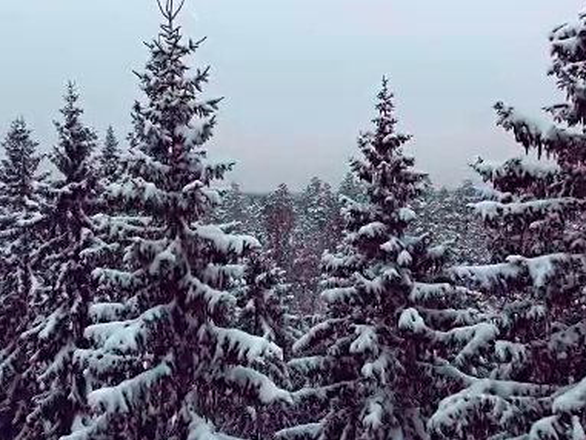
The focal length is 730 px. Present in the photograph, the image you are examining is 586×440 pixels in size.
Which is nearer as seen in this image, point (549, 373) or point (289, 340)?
point (549, 373)

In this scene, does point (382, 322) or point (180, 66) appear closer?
point (180, 66)

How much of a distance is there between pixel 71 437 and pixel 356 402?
697 centimetres

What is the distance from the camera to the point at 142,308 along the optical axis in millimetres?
13313

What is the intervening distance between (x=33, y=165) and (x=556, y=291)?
65.2 ft

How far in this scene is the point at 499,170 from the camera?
10.8 metres

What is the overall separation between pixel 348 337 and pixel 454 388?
2.58 meters

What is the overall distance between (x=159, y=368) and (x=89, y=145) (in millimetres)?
10656

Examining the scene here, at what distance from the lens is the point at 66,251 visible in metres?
20.4

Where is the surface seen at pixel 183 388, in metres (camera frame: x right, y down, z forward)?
(-1.97, 3.04, 13.16)

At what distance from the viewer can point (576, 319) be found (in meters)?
11.1

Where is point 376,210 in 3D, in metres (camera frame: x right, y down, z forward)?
(1.90, -0.23, 17.08)

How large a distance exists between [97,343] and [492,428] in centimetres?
660

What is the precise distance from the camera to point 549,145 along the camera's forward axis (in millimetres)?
10470

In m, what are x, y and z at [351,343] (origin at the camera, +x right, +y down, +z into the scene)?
(1.27, 2.73, 16.32)

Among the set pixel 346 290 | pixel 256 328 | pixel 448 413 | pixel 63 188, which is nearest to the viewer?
pixel 448 413

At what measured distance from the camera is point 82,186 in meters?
20.8

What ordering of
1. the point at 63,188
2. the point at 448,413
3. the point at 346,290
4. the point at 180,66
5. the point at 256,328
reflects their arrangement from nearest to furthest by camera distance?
the point at 448,413 → the point at 180,66 → the point at 346,290 → the point at 63,188 → the point at 256,328

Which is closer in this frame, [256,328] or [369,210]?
[369,210]

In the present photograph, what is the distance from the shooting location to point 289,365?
17.2 metres

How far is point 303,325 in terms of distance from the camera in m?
35.2

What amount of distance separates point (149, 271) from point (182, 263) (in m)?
0.58

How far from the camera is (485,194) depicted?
11244 millimetres
